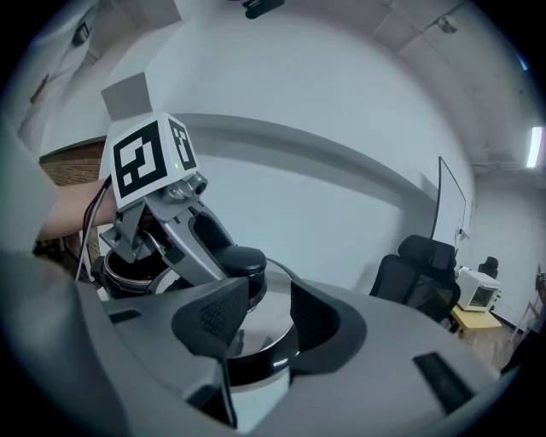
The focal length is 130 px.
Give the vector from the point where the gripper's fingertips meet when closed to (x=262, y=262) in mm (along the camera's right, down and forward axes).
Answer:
(-5, 0, 35)

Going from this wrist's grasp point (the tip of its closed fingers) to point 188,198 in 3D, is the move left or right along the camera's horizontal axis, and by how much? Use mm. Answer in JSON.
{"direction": "left", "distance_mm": 84}

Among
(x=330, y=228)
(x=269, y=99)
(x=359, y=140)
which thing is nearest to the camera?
(x=269, y=99)

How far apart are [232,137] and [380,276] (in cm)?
119.9

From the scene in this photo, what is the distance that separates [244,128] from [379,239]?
111.2 cm

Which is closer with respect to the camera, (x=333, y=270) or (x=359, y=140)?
(x=359, y=140)

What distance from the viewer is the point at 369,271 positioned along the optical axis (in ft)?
2.627

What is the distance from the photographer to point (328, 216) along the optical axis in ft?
2.316

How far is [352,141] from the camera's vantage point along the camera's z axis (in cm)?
50.3

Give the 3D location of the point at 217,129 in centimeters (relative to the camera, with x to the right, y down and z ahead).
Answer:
(-29.5, -46.1, 57.5)

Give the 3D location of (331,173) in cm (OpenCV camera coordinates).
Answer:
(33.4, -24.3, 67.7)

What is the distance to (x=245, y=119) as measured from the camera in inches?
18.33

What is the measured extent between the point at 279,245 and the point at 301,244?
0.417 feet

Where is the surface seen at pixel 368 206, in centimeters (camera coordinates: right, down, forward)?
(63.1, -6.7, 73.0)

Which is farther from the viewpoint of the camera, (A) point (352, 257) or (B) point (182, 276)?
(A) point (352, 257)

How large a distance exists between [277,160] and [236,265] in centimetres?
62.0

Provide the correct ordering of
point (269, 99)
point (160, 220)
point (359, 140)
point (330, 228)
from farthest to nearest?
point (330, 228) > point (359, 140) > point (269, 99) > point (160, 220)

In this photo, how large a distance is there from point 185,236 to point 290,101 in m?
0.648

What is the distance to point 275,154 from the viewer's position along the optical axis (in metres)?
0.633

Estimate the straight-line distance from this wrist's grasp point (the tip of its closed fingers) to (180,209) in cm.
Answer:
10.7

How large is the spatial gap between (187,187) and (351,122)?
29.09 inches

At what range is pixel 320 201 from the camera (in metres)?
0.690

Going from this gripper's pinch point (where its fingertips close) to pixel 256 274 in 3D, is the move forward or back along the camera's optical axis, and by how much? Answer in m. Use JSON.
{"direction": "forward", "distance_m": 0.027}

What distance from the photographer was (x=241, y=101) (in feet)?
1.418

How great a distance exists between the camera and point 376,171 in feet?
2.125

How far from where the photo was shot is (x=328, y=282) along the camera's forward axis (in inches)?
30.14

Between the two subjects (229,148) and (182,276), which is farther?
(229,148)
